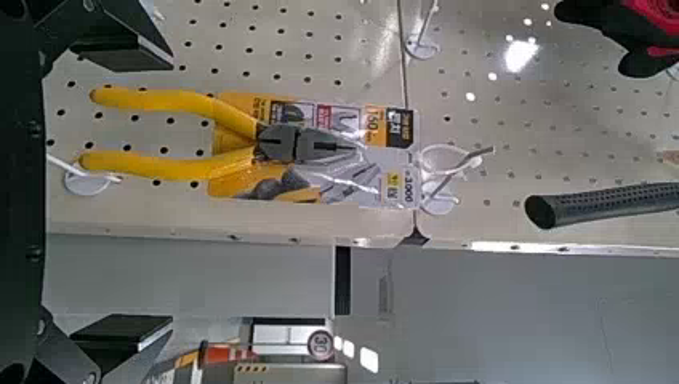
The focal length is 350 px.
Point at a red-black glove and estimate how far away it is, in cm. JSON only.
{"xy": [634, 21], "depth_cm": 29.2}
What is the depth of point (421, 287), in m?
0.934
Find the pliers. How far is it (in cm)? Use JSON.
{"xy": [265, 148], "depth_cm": 20.3}
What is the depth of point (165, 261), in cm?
28.7
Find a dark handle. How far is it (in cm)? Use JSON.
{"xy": [554, 212], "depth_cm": 20.4}
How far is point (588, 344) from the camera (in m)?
0.943
